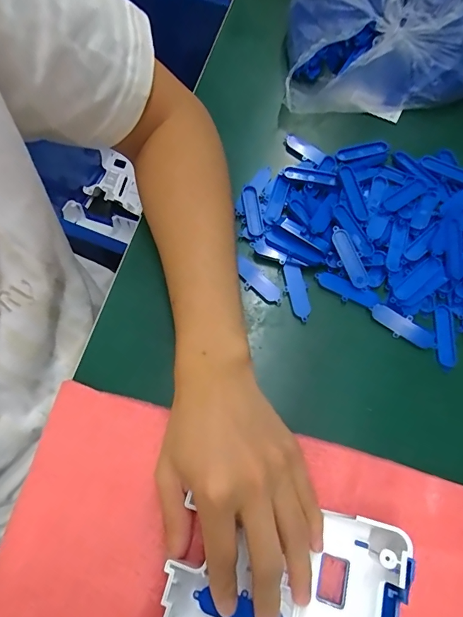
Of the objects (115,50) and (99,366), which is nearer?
(115,50)

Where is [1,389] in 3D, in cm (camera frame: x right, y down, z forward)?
(-21.0, 7.4, 35.9)

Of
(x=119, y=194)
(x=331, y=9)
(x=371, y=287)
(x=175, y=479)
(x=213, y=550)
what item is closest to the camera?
(x=213, y=550)

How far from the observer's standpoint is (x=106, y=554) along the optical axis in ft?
0.873

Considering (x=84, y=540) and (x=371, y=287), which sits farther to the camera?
(x=371, y=287)

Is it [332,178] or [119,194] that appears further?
[119,194]

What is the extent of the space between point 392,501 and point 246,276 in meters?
0.203

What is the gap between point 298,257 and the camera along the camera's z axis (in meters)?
0.339

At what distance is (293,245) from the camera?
13.41 inches

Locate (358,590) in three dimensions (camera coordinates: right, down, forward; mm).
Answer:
(79, 176, 246)

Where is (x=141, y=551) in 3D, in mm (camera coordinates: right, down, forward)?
(-61, 164, 265)

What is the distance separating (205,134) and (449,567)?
1.209 feet

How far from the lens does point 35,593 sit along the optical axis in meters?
0.259

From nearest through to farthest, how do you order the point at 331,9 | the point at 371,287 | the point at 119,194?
1. the point at 371,287
2. the point at 331,9
3. the point at 119,194

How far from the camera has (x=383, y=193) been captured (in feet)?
1.168

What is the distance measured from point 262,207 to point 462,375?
21.9 cm

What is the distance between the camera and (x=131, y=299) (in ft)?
1.118

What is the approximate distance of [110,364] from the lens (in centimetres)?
34.0

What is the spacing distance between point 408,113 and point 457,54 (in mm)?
61

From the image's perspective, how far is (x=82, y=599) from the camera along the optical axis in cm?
25.9

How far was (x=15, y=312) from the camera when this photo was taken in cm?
31.6

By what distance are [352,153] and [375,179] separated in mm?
45

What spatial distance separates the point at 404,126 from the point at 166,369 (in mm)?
348
